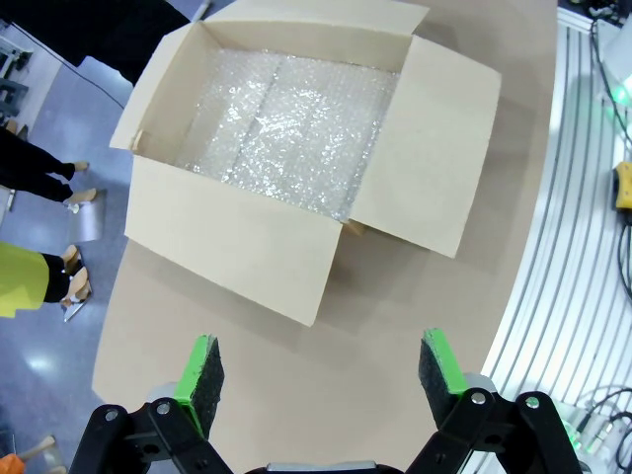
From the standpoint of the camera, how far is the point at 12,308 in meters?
1.17

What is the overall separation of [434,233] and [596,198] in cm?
40.7

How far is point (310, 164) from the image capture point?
49.3 centimetres

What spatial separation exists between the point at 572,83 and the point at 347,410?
0.72m

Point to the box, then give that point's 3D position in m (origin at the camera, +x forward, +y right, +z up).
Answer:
[232, 242], at (0.435, -0.102, 0.000)

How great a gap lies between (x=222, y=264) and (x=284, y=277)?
0.09 meters

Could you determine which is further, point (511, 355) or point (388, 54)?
point (511, 355)

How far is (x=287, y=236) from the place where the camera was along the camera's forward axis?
40.4 centimetres

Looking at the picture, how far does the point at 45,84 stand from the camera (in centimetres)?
243.5

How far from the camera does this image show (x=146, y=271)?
22.33 inches

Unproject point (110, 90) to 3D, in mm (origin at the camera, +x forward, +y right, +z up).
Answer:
(2052, -1431, 1060)

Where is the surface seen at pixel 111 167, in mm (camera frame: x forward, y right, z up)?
(1898, -1240, 455)

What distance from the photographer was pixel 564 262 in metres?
0.50

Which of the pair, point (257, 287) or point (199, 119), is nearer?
point (257, 287)

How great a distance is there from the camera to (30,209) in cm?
213.8

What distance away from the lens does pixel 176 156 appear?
57.3cm

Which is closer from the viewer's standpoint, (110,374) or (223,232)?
(223,232)

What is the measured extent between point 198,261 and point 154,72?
1.112 feet
